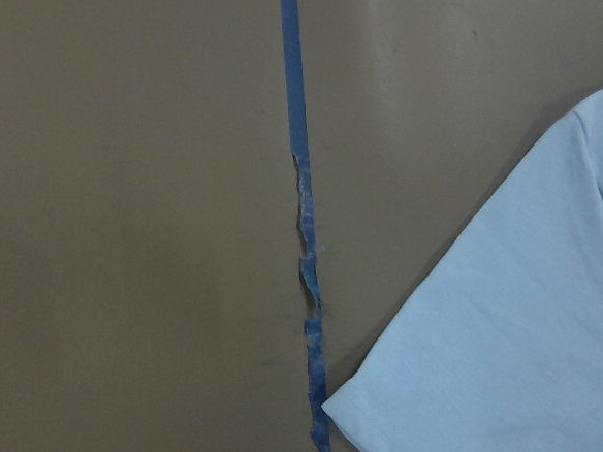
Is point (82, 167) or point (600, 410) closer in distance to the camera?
point (82, 167)

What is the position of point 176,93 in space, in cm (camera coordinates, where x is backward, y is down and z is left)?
(-25.8, -7.1, 6.8)

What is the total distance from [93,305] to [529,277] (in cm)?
23.9

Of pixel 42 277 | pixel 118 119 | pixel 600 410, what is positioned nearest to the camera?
pixel 42 277

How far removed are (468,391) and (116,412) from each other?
0.181 m

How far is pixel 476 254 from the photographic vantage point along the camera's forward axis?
0.914ft

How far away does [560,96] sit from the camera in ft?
1.034

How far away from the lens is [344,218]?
0.266m

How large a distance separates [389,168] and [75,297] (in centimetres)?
17.9

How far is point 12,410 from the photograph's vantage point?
0.212 m

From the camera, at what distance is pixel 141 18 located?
0.262 meters

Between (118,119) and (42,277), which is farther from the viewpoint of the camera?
(118,119)

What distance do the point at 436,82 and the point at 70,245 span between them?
0.744 feet

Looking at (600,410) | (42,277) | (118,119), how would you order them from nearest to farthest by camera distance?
(42,277)
(118,119)
(600,410)

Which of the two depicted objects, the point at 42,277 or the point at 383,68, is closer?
the point at 42,277

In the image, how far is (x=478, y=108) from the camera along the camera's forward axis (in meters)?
0.299

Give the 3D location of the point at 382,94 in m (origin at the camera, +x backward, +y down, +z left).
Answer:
(-0.286, -0.078, -0.048)

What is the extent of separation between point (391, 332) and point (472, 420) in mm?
64

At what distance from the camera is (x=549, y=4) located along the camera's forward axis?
328 millimetres

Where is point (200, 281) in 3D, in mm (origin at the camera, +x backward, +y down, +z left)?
(-242, 28, 51)

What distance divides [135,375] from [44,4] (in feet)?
0.652

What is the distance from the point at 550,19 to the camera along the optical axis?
326 mm

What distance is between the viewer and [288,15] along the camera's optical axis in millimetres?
282
